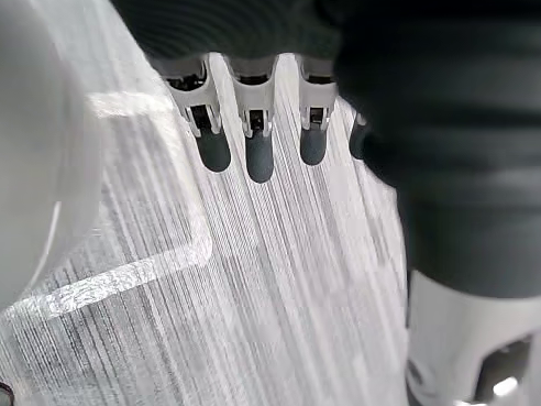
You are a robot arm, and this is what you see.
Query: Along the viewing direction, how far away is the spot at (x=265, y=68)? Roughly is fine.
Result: Estimated at 12 cm.
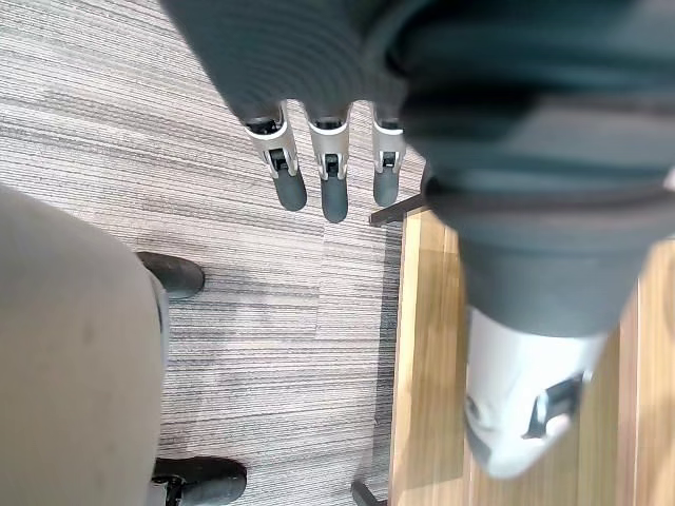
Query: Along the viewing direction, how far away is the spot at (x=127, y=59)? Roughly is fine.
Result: Estimated at 49 cm.
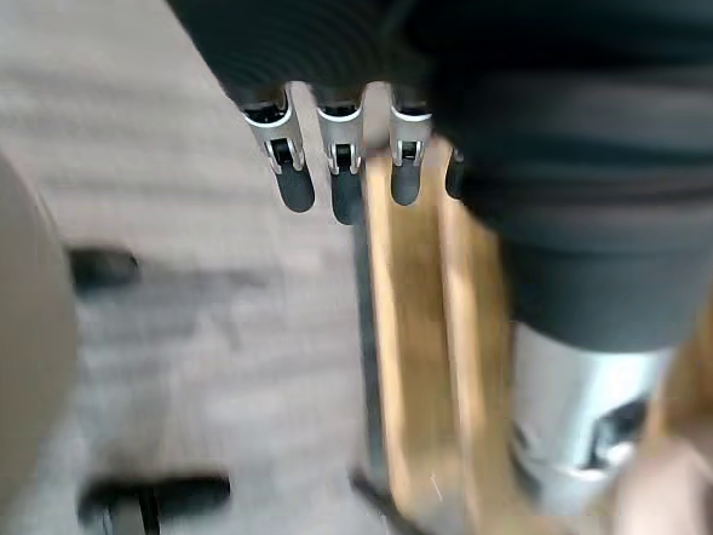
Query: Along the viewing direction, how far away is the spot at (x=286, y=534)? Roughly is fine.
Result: Estimated at 59 cm.
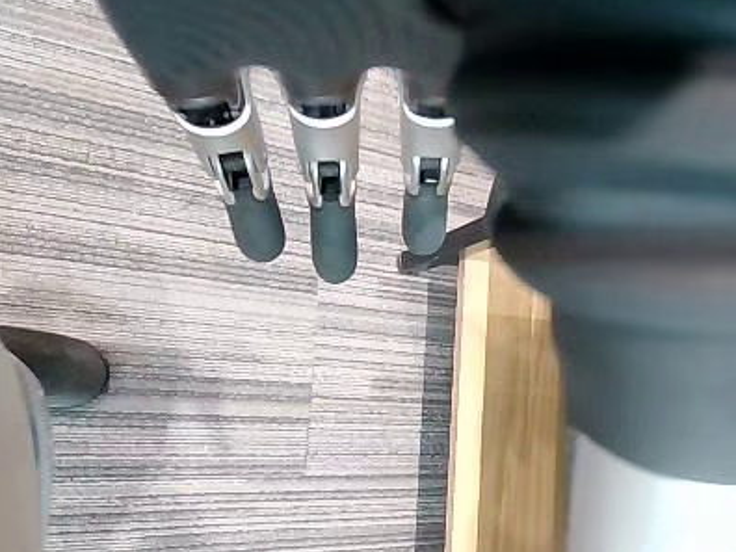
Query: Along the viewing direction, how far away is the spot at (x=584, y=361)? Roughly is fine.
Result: Estimated at 7 cm.
